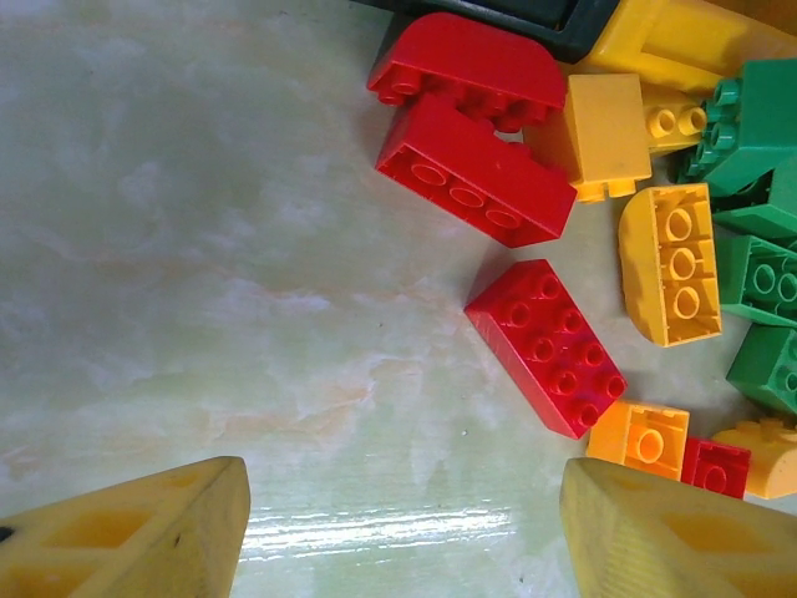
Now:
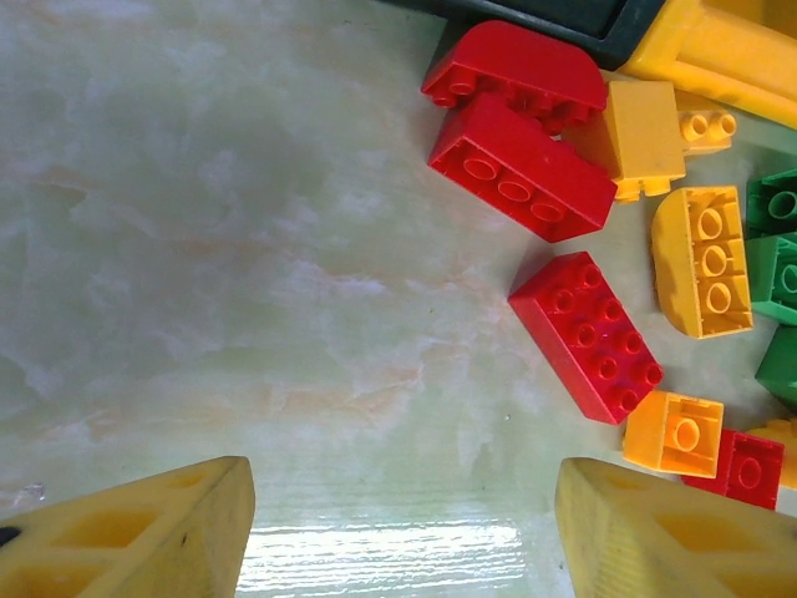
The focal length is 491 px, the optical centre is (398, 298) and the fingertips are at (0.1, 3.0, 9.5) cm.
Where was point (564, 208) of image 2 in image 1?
[519, 216]
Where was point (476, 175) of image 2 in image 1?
[426, 180]
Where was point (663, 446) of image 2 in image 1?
[625, 458]
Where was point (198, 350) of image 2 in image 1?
[126, 378]
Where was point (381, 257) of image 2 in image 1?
[325, 270]
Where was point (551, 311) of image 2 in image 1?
[507, 324]
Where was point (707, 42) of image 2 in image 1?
[676, 32]
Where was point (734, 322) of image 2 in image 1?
[702, 326]
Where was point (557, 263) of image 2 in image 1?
[514, 272]
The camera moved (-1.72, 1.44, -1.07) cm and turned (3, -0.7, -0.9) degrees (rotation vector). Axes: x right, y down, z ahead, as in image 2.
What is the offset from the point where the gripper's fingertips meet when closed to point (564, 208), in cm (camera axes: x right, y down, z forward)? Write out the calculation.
Match in image 1: (519, 216)
Lens distortion: small
Without the rotation = (519, 216) rotated by (-3, 0.7, 0.9) degrees = (526, 244)
Disparity in x = 526 - 564 = -38 px
Pixels from centre = 526 - 398 = 128 px
Depth = (focal length * move right - pixels from centre * move ahead) / disparity = (491 * (-1.72) - 128 * (-1.07)) / (-38) = (-844.52 - (-136.96)) / (-38) = -707.56 / (-38) = 18.6 cm
Right of the camera = (x - centre x) * depth / focal length = (564 - 398) * 18.6 / 491 = 6.3 cm
Down from the camera = (y - centre y) * depth / focal length = (208 - 298) * 18.6 / 491 = -3.4 cm
Offset = (right, down, depth) - fingertips = (6.3, -3.4, 18.6) - (0.1, 3.0, 9.5) = (6.2, -6.4, 9.1) cm
Between the fingers? no
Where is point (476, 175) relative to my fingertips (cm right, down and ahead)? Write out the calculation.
Match in image 1: (426, 180)
Lens distortion: small
Without the rotation = (426, 180) rotated by (-3, 0.7, 0.9) degrees = (433, 207)
Disparity in x = 433 - 476 = -43 px
Pixels from centre = 433 - 398 = 35 px
Depth = (focal length * move right - pixels from centre * move ahead) / disparity = (491 * (-1.72) - 35 * (-1.07)) / (-43) = (-844.52 - (-37.45)) / (-43) = -807.07 / (-43) = 18.8 cm
Right of the camera = (x - centre x) * depth / focal length = (476 - 398) * 18.8 / 491 = 3.0 cm
Down from the camera = (y - centre y) * depth / focal length = (175 - 298) * 18.8 / 491 = -4.7 cm
Offset = (right, down, depth) - fingertips = (3.0, -4.7, 18.8) - (0.1, 3.0, 9.5) = (2.9, -7.7, 9.3) cm
Between the fingers? no
